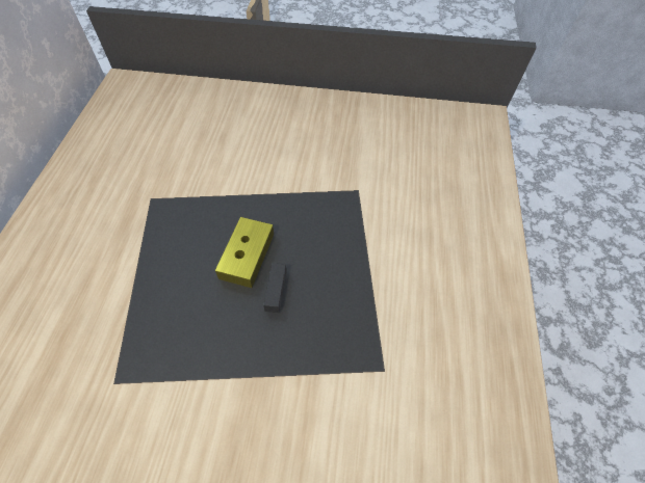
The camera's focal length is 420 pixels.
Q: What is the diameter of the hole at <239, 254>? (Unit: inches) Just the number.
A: 0.7
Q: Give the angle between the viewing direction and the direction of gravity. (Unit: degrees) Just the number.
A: 33
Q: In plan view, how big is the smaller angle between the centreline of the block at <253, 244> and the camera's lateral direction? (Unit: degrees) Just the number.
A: 75
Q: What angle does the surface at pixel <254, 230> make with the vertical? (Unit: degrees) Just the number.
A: 90
